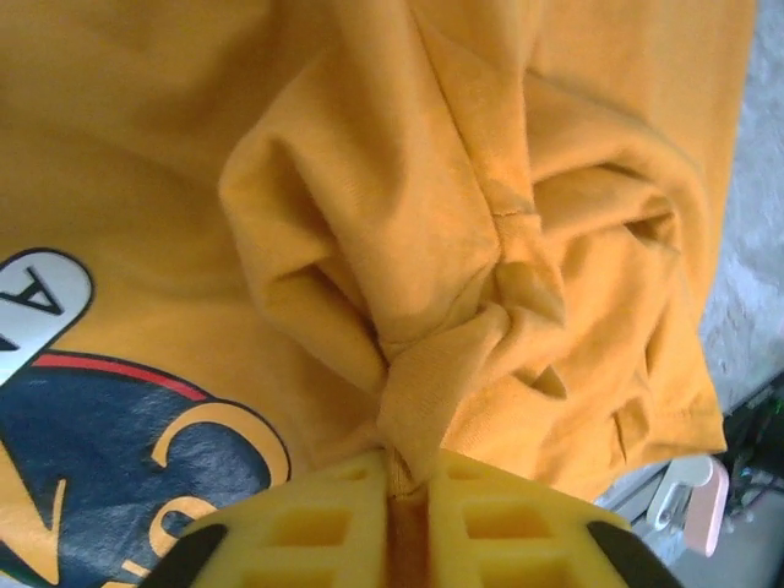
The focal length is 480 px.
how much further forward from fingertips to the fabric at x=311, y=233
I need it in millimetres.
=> roughly 26mm
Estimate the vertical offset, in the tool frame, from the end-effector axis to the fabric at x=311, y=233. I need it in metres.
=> 0.040m up
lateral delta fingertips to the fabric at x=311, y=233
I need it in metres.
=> 0.019m left
